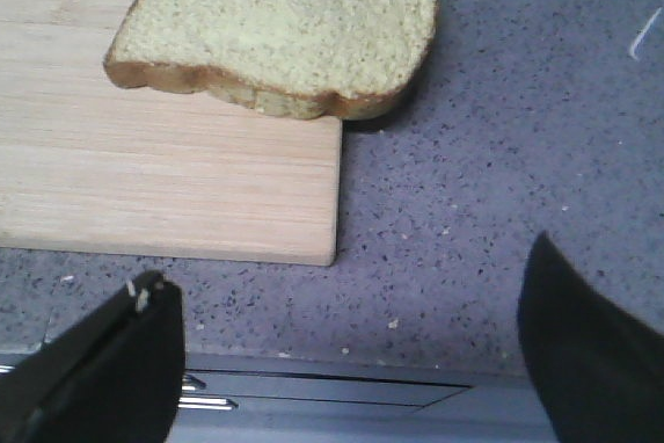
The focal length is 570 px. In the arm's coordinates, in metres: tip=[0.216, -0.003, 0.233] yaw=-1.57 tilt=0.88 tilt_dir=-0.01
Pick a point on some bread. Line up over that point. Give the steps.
Bread: at (276, 8)
Where the gripper would land: (345, 392)
Error right in the image: about -0.031 m
Error up in the image: about 0.166 m
Image right, in the arm's axes = (cos(yaw), sin(yaw)) = (cos(-1.57), sin(-1.57)) = (0.001, -1.000)
Image up, in the arm's axes = (-sin(yaw), cos(yaw)) = (1.000, 0.001)
Move = error right * image right + error up * image up = -0.031 * (0.001, -1.000) + 0.166 * (1.000, 0.001) = (0.166, 0.031) m
New position = tip + move = (0.216, -0.003) + (0.166, 0.031) = (0.382, 0.028) m
Length of the move = sqrt(0.166^2 + 0.031^2) = 0.169 m
Lined up to begin with (within 0.02 m)? 0.169 >= 0.02, so no
